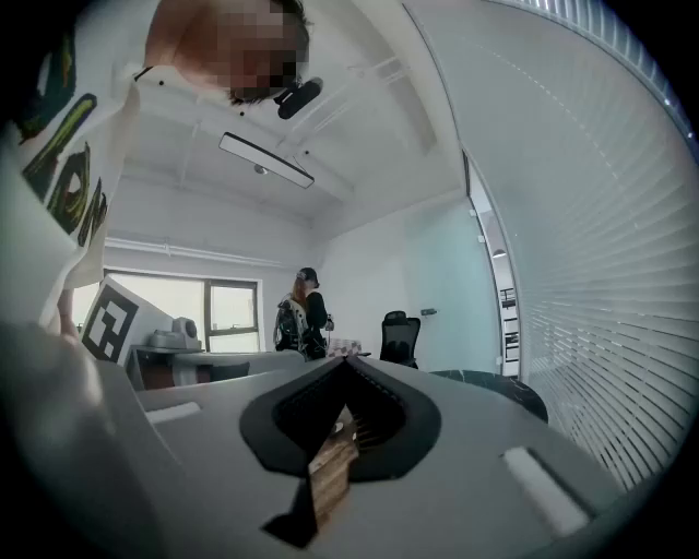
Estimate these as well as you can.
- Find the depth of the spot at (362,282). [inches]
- 104.9 inches
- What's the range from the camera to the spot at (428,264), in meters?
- 2.013 meters
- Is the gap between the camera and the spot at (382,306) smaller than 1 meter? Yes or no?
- no
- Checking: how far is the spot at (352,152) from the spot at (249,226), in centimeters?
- 221.8 centimeters
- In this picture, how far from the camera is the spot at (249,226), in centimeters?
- 271.4 centimeters
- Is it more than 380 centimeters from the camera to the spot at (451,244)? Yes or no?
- no
